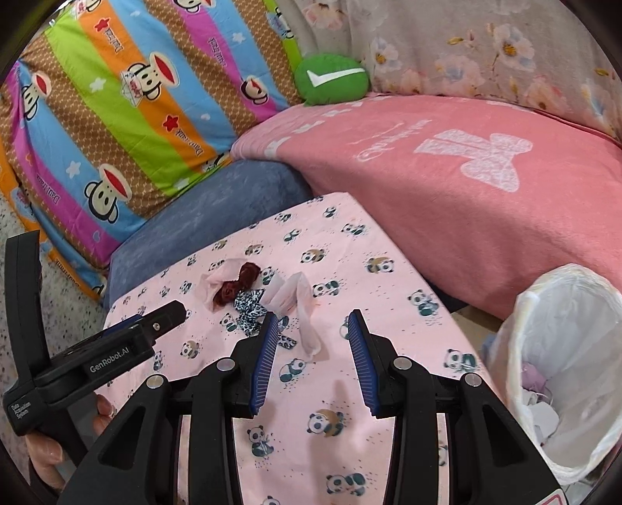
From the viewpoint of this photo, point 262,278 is 34.5 cm away.
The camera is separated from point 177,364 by 27.8 cm.
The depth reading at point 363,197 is 47.9 cm.
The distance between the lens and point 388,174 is 38.8 cm.
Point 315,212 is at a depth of 42.4 cm.
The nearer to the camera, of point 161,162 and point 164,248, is point 164,248.
